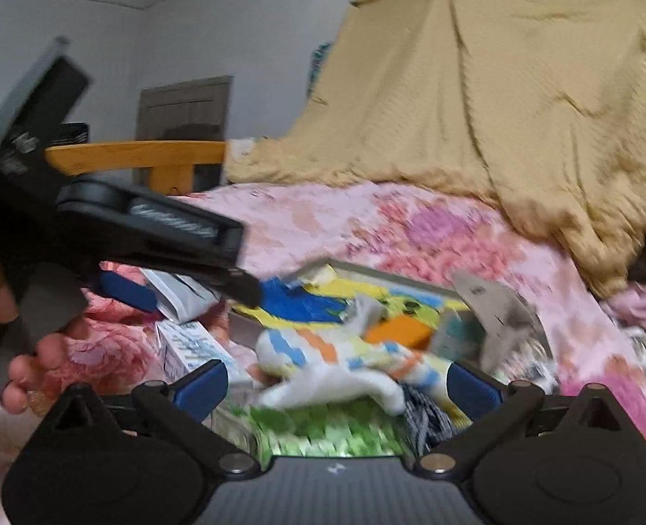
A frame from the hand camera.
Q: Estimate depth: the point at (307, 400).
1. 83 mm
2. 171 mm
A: 2
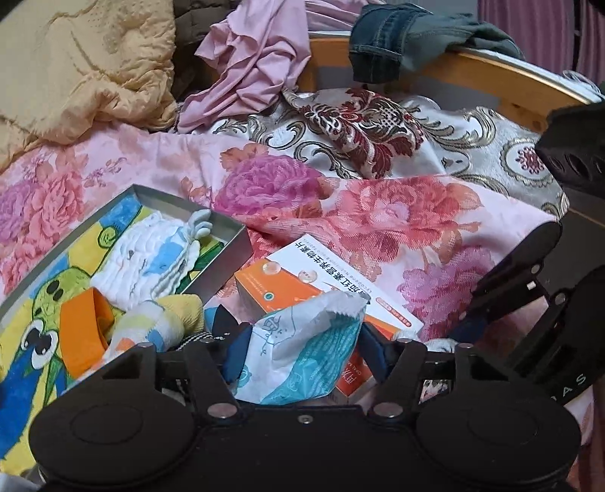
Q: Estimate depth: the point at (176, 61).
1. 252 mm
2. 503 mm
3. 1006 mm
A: 2
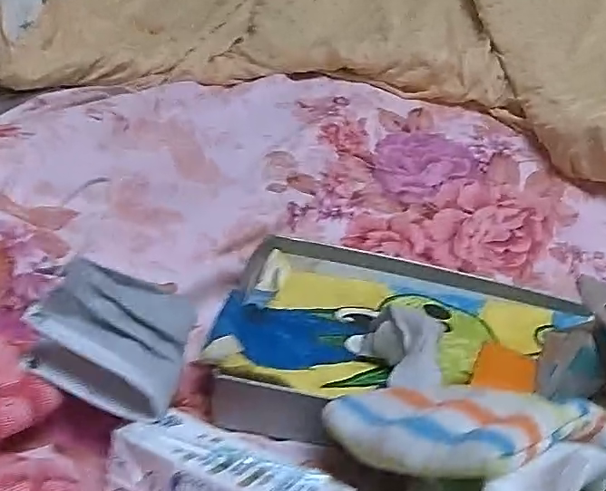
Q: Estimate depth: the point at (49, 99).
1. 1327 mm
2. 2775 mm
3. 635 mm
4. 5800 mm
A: 3
